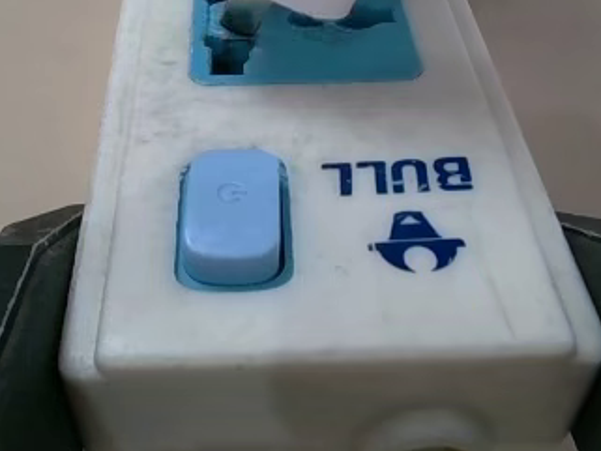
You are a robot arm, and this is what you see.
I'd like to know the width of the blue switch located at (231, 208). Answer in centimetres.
1.0 cm

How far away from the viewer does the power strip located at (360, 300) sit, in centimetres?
7.3 cm

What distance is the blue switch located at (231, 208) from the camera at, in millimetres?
77 mm

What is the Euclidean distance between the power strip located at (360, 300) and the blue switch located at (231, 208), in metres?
0.016 m

